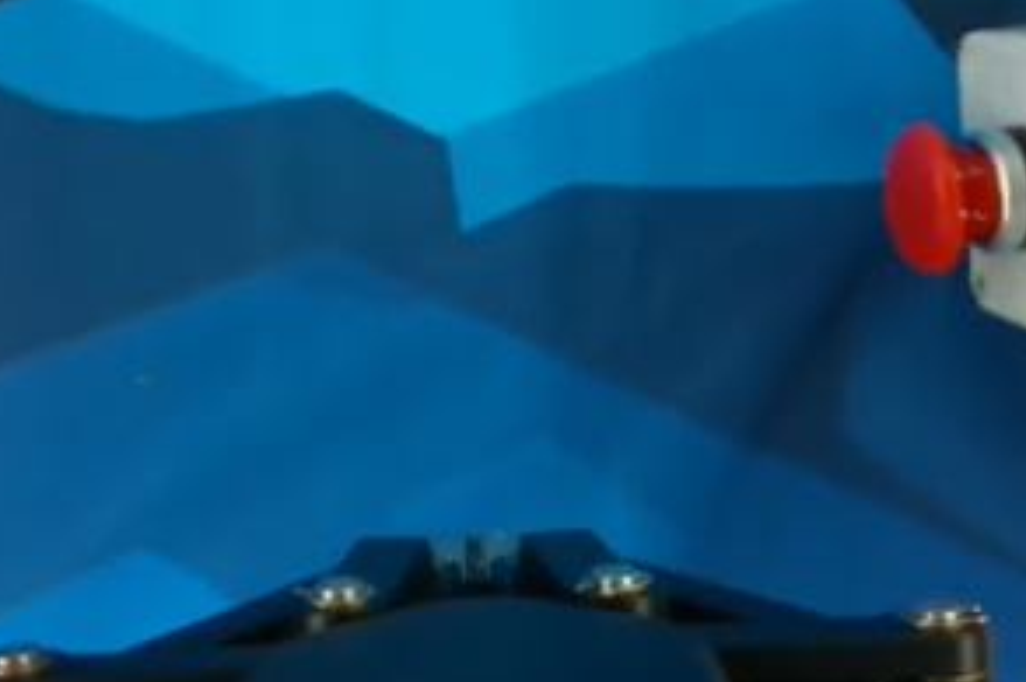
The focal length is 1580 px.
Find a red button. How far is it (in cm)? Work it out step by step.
Location: (943, 176)
Endpoints: (941, 138), (941, 271)
Size in the image = 271 − 138 = 133 px
Physical size ≈ 3.1 cm
Distance = focal length × physical size ÷ size in the image = 1580 × 3.1 ÷ 133 = 36.8 cm
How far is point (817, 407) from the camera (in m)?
0.416
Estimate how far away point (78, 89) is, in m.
0.392
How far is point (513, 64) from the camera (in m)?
0.404
